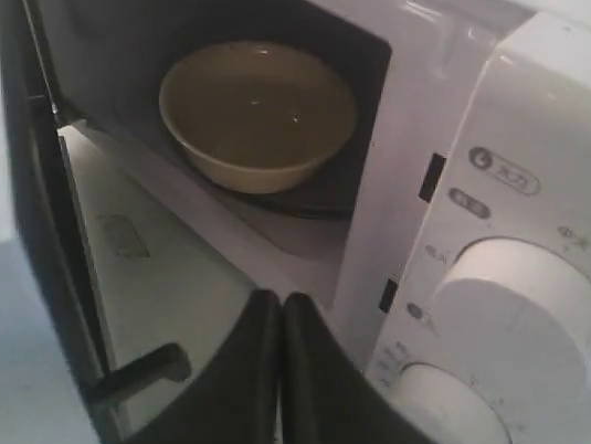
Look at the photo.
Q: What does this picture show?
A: It shows an open microwave with a cream bowl inside, white knobs on the panel at the right, and dark gripper fingers at the bottom.
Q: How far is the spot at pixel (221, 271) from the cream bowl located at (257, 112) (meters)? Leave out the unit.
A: 0.124
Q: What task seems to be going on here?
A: The gripper seems to be putting a bowl into a microwave or taking it out.
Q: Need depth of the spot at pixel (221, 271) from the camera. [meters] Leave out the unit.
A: 0.379
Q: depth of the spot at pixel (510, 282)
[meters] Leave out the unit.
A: 0.142
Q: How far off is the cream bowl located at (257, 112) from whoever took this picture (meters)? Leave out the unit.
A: 0.411
